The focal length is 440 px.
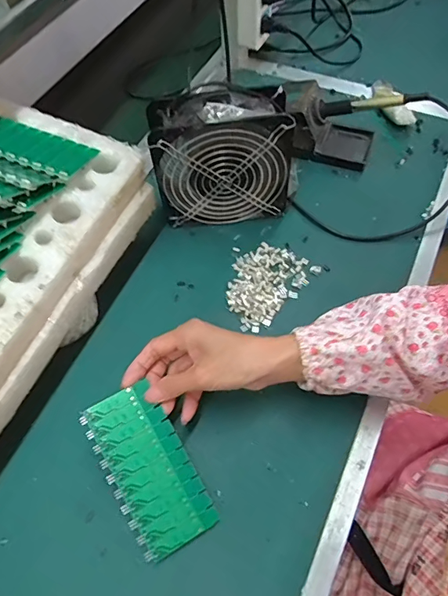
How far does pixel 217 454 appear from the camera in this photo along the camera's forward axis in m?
0.409

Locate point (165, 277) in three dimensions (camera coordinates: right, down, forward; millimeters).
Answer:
(-68, -24, 511)

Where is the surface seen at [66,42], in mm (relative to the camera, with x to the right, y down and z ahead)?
(-246, -399, 680)

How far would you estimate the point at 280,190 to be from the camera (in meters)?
0.519

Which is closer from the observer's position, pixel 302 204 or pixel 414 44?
pixel 302 204

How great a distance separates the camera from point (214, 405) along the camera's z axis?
0.437 meters

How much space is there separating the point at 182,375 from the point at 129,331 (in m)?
0.126

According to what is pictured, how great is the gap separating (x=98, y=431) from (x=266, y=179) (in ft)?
1.046

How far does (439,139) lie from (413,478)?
17.62 inches

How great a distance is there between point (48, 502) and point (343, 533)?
26.3 cm

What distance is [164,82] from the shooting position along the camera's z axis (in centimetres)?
70.9

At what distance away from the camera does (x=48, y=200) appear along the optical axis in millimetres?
417

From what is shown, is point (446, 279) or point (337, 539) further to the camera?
point (446, 279)

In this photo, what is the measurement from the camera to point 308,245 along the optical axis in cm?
53.0

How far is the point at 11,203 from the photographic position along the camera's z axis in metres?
0.377

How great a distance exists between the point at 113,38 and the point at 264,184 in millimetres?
384

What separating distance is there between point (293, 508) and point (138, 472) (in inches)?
5.56

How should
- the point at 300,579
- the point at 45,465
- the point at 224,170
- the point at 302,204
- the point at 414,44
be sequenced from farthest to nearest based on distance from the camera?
the point at 414,44
the point at 302,204
the point at 224,170
the point at 45,465
the point at 300,579

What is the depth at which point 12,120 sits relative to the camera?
462 millimetres

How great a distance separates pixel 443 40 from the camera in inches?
34.34

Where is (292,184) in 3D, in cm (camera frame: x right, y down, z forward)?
(8.2, -13.7, 52.4)

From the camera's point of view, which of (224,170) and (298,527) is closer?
(298,527)

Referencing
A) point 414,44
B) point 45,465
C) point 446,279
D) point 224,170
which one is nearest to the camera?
point 45,465
